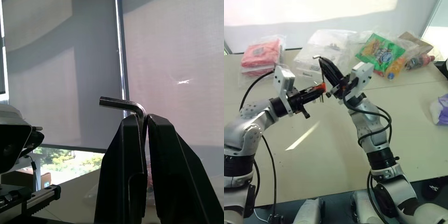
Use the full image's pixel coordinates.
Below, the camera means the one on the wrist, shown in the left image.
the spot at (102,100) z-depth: 10.3 cm.
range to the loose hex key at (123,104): 9.9 cm.
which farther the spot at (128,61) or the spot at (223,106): The spot at (128,61).
